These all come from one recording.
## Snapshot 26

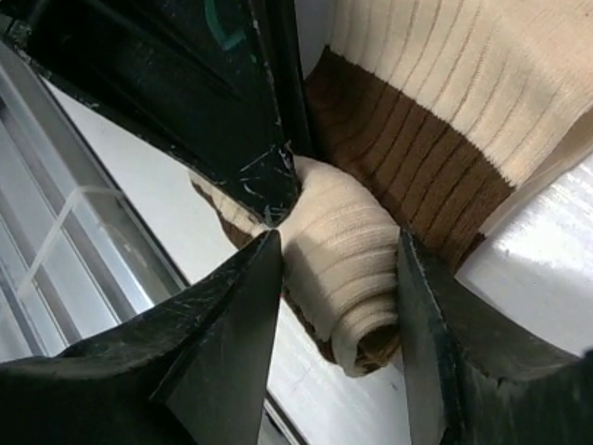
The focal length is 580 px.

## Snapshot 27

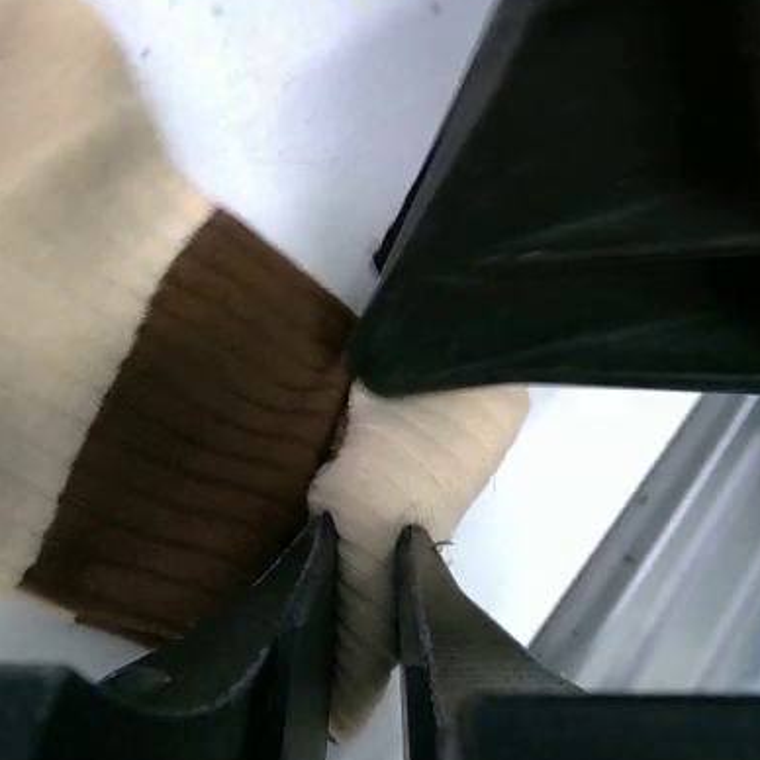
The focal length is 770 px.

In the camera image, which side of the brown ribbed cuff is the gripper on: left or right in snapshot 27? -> right
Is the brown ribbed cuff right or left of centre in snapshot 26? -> right
